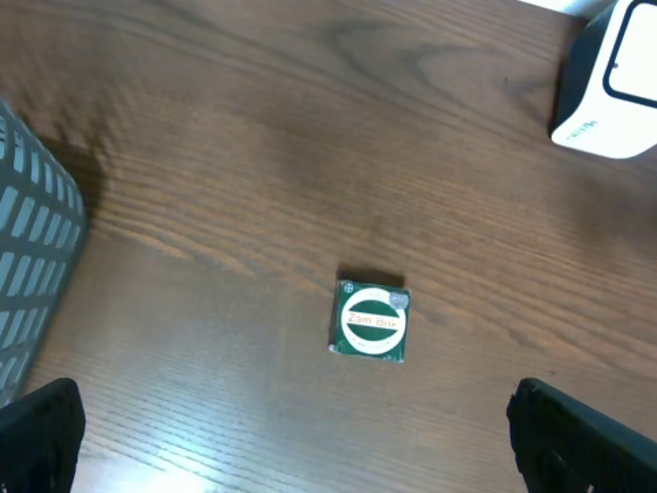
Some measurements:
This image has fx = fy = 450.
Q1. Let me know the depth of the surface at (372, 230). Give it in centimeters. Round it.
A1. 43 cm or so.

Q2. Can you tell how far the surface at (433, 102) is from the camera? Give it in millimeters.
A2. The camera is 457 mm from the surface at (433, 102).

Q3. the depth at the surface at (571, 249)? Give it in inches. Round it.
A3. The camera is 18 in from the surface at (571, 249).

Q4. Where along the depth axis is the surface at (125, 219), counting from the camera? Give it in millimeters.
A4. Somewhere near 396 mm.

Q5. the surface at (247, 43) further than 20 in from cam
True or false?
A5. False

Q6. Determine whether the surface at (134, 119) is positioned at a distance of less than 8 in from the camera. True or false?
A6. False

